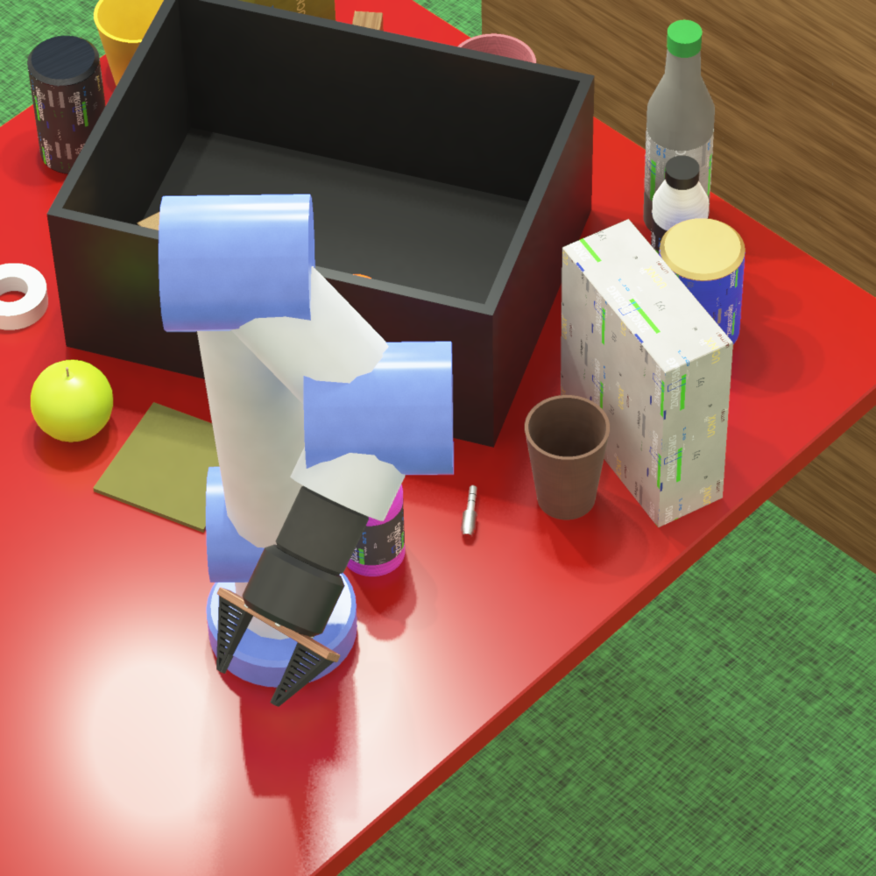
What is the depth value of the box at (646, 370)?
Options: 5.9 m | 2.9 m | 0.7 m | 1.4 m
2.9 m

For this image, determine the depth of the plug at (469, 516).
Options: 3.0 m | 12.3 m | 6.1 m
3.0 m

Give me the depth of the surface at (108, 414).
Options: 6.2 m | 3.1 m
3.1 m

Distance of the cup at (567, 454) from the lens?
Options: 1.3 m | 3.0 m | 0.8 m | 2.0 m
3.0 m

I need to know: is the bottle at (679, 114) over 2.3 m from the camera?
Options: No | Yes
Yes

